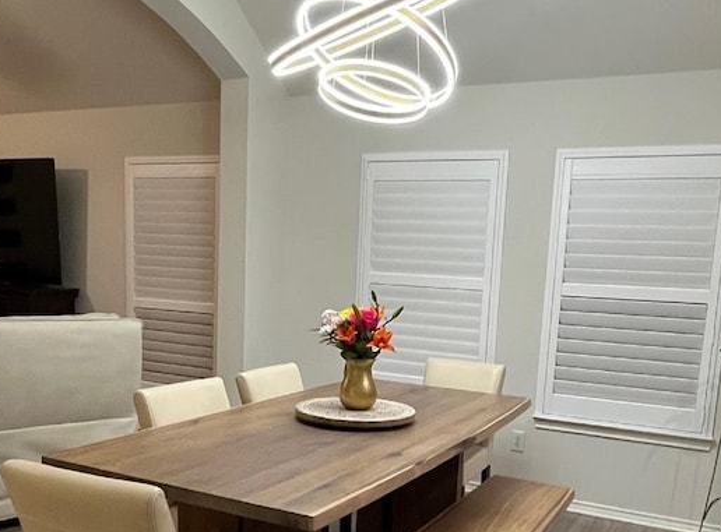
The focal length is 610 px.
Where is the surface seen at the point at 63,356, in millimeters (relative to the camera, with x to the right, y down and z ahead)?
(-1485, 455, 3114)

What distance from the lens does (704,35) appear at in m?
3.05

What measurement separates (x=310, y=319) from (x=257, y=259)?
557 millimetres

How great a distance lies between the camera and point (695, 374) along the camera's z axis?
325cm

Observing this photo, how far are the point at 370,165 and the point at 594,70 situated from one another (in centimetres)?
147

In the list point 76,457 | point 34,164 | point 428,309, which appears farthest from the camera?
point 34,164

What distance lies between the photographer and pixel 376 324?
2319mm

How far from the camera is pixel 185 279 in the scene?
481 centimetres

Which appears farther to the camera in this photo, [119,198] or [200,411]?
[119,198]

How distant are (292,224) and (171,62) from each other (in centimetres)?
148

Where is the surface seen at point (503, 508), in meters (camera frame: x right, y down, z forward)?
(0.56, 0.95, 2.38)

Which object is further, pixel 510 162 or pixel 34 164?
pixel 34 164

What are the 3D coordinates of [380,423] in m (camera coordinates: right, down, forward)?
(0.08, 0.59, 2.27)

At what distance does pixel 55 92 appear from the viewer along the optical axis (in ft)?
16.7

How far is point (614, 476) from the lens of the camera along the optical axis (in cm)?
346

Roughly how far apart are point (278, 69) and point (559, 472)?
9.15 feet

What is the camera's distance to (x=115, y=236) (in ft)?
16.7

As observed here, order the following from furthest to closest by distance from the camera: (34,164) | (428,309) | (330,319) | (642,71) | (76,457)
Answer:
(34,164) → (428,309) → (642,71) → (330,319) → (76,457)

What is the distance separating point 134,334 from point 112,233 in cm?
204

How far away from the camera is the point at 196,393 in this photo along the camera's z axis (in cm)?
257

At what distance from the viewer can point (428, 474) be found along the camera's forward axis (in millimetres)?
2779

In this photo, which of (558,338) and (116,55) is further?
(116,55)

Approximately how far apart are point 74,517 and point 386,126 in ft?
9.95
